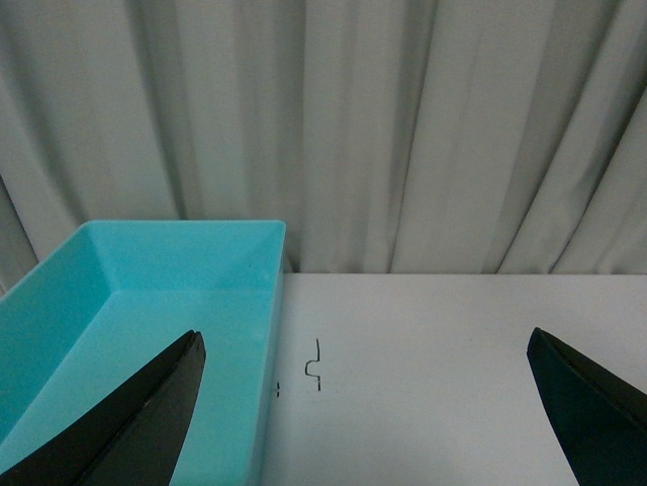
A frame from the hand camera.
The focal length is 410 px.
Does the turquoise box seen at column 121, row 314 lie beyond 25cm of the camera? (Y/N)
Y.

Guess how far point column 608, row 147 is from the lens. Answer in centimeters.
46.9cm.

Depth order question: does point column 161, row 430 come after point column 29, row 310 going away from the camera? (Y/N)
N.

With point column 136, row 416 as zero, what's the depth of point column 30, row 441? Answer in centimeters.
27.4cm.

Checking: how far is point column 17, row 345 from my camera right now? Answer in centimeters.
36.8cm.

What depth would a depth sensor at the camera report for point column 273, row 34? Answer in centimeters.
39.9cm.

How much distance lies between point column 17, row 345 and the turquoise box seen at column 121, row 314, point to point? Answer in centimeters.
12.1cm.

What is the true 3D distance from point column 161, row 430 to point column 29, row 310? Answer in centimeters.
39.7cm.

